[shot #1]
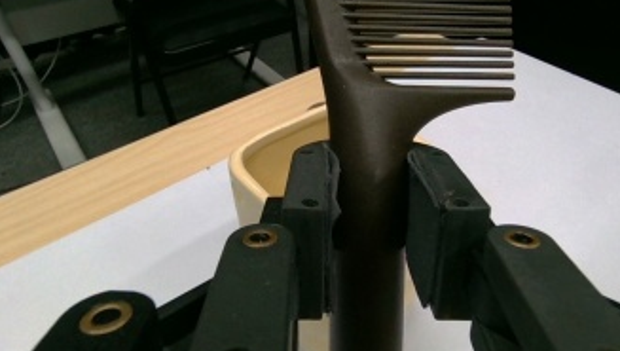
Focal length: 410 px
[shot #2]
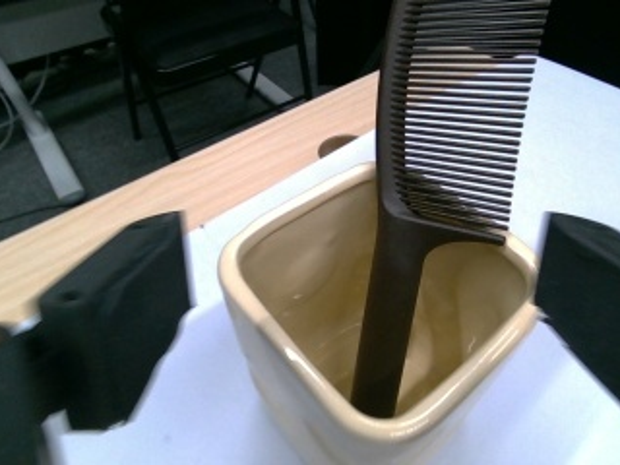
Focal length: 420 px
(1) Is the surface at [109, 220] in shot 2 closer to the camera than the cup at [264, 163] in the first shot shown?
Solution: no
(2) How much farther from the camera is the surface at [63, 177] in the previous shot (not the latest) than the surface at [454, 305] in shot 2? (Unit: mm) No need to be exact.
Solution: 197 millimeters
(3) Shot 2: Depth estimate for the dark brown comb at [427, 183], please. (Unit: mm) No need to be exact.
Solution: approximately 135 millimeters
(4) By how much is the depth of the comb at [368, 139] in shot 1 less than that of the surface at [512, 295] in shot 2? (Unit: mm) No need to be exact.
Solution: 38 millimeters
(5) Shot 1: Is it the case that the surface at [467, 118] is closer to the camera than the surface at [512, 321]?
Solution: no
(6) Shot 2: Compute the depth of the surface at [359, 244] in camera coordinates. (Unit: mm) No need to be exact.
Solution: approximately 186 millimeters
